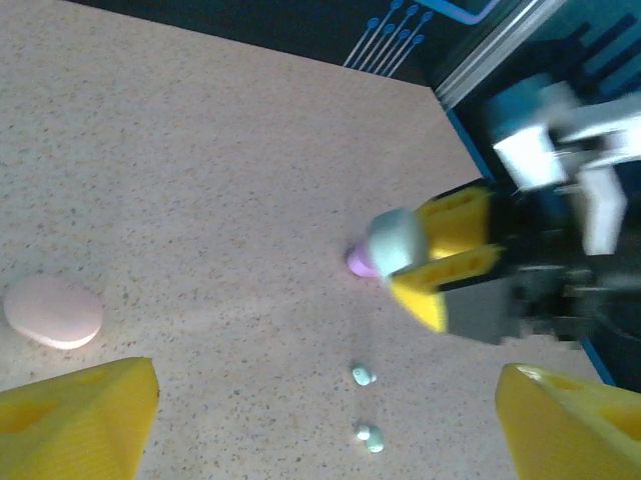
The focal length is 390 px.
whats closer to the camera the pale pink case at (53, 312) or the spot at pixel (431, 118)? pale pink case at (53, 312)
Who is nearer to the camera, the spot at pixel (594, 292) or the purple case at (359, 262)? spot at pixel (594, 292)
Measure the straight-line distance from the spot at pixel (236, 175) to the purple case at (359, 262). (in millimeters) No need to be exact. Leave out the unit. 164
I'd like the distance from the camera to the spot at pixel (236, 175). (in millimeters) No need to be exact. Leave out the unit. 427
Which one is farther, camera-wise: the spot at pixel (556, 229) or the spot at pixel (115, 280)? spot at pixel (115, 280)
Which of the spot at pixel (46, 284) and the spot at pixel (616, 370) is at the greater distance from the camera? spot at pixel (616, 370)
